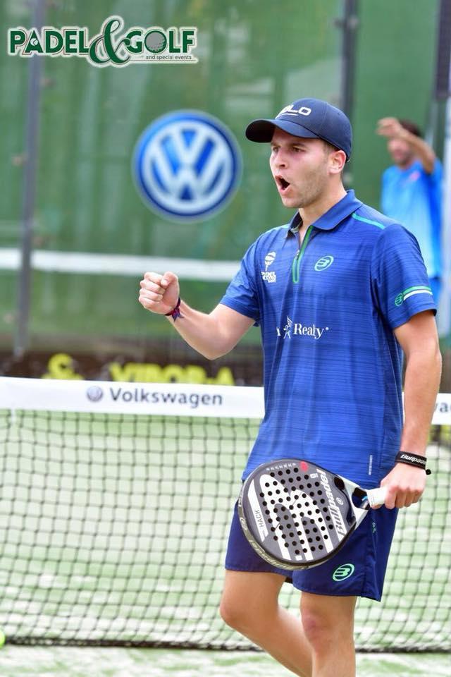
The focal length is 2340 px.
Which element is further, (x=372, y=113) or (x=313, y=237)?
(x=372, y=113)

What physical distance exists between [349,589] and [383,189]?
1159 centimetres

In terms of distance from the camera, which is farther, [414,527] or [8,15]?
[8,15]

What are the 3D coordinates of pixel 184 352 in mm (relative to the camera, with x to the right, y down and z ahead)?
(-346, 115, 19594)

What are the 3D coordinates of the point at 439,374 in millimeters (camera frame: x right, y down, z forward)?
(575, 98, 6285)

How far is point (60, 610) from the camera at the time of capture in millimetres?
9805

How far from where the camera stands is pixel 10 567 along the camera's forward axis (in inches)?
438

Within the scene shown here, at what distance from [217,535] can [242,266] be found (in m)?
5.39

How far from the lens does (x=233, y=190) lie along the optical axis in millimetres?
19797

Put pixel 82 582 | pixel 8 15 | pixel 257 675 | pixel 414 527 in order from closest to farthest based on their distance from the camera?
pixel 257 675
pixel 82 582
pixel 414 527
pixel 8 15

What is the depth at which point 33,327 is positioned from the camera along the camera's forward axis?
1958 cm

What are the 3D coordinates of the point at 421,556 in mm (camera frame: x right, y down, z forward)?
(1008, 1125, 12047)

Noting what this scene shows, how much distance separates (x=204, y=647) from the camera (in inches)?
356

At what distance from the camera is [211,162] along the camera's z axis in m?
19.6

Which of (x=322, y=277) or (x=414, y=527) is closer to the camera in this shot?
(x=322, y=277)

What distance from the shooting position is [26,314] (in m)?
19.6

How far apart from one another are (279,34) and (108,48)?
8.56m

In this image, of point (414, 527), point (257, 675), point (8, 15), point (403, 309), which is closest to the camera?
point (403, 309)

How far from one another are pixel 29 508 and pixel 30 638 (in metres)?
4.43

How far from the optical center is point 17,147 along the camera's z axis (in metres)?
19.6

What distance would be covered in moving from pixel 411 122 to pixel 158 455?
435 centimetres

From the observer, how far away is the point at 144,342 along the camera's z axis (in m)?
19.6

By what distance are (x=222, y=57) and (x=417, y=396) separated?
44.9ft
